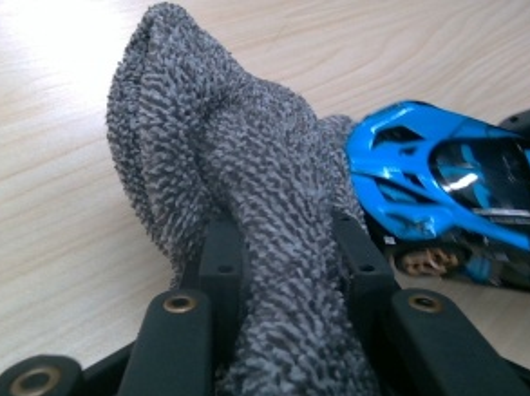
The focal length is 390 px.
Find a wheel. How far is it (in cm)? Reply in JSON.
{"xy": [435, 259], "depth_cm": 13.0}
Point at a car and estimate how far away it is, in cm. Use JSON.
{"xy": [494, 205], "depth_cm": 13.1}
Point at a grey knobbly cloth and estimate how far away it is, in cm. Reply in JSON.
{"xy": [297, 378], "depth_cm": 6.5}
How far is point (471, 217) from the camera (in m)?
0.13
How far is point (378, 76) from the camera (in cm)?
26.4
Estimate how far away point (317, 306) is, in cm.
7.4
